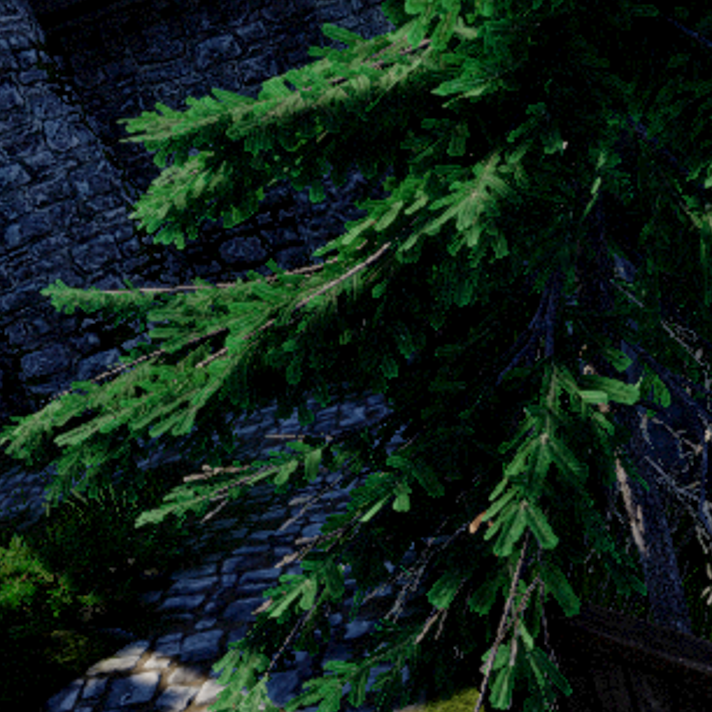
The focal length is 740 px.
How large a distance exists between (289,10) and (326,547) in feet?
48.6

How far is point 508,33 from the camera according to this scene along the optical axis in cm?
251

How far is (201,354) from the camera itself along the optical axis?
3.84 meters

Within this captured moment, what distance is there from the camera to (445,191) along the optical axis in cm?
245

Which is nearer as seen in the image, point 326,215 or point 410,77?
point 410,77

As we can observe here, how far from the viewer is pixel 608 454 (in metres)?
3.18

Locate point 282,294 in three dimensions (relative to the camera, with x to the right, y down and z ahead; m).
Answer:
(-0.35, -0.32, 3.77)

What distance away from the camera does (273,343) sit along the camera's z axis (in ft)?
12.2

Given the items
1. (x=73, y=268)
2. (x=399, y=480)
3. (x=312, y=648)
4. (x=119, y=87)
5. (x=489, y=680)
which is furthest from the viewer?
(x=119, y=87)

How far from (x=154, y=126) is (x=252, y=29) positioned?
50.0 ft

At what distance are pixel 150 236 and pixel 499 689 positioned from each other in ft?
51.9

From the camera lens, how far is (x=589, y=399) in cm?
329

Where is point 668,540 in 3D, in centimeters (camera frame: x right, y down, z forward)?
(204, 119, 467)

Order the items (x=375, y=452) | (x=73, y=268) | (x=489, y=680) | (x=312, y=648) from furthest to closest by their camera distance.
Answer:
(x=73, y=268), (x=375, y=452), (x=312, y=648), (x=489, y=680)

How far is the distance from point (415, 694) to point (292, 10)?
15.7 metres

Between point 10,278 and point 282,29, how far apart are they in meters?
7.79

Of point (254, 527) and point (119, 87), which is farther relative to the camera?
point (119, 87)

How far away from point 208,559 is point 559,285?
5.29 m

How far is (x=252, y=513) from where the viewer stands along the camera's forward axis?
9.27 metres

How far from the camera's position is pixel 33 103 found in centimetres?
1553

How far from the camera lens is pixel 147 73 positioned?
17450 mm

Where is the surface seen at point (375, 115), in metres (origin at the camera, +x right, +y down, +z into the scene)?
(0.09, -0.91, 2.76)

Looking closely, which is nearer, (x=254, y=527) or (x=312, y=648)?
(x=312, y=648)
